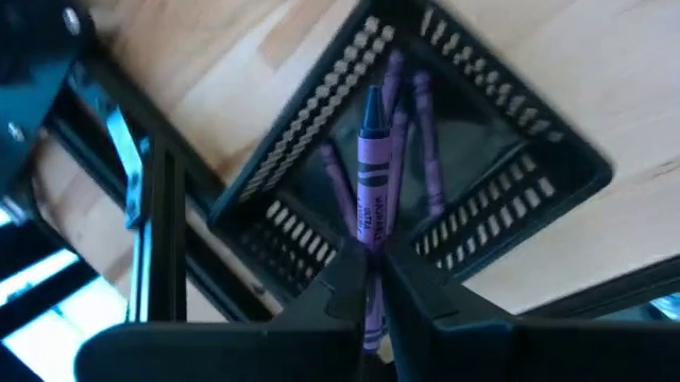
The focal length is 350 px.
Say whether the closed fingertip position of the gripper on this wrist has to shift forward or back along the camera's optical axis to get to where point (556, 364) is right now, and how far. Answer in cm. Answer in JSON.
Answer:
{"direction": "back", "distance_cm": 7.4}

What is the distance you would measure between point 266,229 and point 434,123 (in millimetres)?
112

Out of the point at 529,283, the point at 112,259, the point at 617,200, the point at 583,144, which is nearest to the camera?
the point at 583,144

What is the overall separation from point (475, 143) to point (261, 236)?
128 mm

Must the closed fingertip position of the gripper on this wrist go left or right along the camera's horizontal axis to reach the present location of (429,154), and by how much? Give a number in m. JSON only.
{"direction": "right", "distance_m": 0.036}

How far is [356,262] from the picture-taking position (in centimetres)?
8.3

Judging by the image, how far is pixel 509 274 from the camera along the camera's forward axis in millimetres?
207

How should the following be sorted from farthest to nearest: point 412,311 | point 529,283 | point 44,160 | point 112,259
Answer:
point 112,259 → point 44,160 → point 529,283 → point 412,311

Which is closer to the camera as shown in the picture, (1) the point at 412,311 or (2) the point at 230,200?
(1) the point at 412,311

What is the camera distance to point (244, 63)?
0.663ft

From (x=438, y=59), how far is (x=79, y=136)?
23.9cm

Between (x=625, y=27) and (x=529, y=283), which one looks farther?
(x=529, y=283)

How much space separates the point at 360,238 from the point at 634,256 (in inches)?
6.90

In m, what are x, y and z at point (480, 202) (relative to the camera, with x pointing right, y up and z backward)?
(0.070, -0.004, -0.172)

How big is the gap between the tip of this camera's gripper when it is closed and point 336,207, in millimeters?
104

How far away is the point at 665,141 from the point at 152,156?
0.887 ft

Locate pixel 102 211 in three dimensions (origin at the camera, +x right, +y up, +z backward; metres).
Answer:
(-0.198, -0.015, -0.281)

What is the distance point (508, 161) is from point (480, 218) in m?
0.03

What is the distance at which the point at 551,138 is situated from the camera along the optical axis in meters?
0.13

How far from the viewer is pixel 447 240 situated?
7.03 inches

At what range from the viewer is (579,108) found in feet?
0.54

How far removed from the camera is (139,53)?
0.719 ft

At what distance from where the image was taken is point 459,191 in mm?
187

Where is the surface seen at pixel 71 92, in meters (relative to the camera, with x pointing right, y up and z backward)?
(-0.182, 0.068, -0.229)

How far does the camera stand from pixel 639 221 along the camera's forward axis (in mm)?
175

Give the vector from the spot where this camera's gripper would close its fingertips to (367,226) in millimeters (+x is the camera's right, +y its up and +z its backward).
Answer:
(-3, 10, 16)
